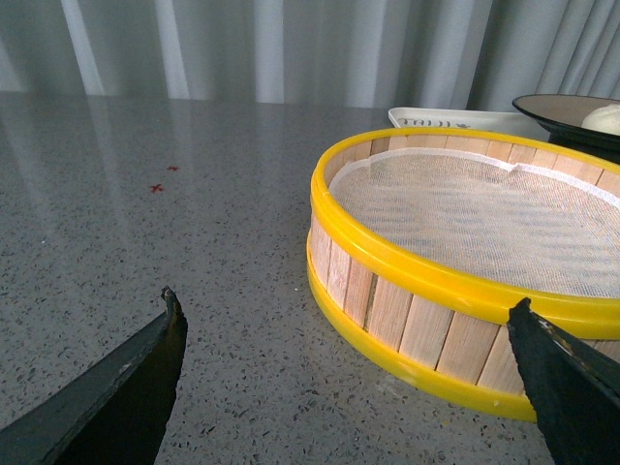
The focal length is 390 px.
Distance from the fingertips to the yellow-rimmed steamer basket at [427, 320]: eight centimetres.
